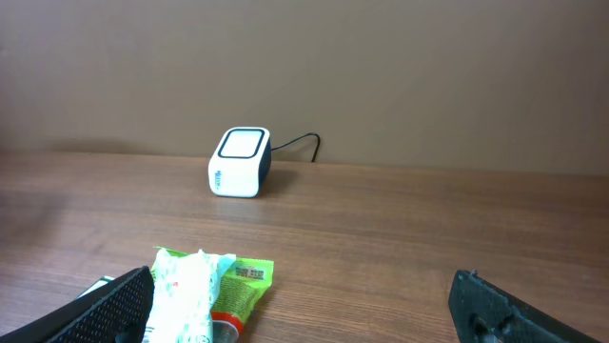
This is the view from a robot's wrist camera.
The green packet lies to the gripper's left.
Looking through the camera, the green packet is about 320 mm away.
